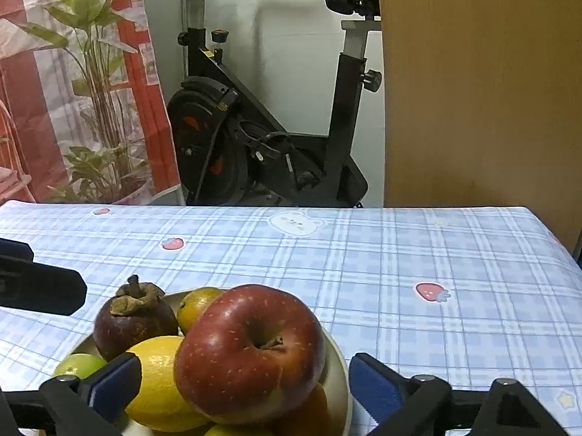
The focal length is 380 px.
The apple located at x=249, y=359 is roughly 5.1 cm across.
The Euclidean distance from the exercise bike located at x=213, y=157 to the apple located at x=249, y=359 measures 125.8 cm.
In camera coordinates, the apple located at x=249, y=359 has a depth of 12.7 cm.
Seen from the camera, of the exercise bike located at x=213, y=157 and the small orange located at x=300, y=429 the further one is the exercise bike.
